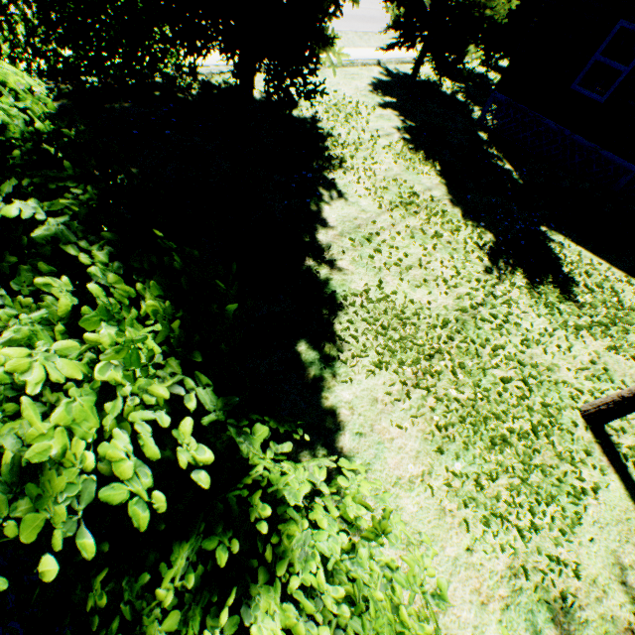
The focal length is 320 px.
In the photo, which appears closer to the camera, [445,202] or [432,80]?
[445,202]

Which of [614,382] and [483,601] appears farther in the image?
[614,382]

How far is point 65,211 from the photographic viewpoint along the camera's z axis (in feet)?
5.16

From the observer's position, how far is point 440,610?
2.99 meters

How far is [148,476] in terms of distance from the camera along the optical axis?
3.43ft

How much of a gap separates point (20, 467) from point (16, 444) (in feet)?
0.27

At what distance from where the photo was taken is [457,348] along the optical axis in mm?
4988

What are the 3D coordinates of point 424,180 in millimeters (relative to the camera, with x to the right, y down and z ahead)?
(2732, -3520, 8133)

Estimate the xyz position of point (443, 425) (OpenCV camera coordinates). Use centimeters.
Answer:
(163, 140, 413)

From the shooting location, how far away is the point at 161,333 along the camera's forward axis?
1.18m

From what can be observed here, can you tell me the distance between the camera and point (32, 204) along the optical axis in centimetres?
134

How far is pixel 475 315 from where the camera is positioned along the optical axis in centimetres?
556

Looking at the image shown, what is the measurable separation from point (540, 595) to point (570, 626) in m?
0.33

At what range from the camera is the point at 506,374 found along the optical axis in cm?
491

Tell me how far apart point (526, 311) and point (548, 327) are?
0.46 m

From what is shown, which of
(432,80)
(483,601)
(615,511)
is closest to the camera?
(483,601)

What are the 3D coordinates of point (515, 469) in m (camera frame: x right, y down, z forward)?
(2.47, 1.90, 3.97)

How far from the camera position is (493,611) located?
309 centimetres

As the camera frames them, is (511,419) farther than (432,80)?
No

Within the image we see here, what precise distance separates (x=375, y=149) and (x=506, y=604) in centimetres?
903

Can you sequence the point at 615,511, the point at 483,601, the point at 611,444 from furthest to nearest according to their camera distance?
the point at 611,444, the point at 615,511, the point at 483,601

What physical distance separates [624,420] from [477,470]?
9.68 ft

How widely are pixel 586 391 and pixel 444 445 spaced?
2.97 meters
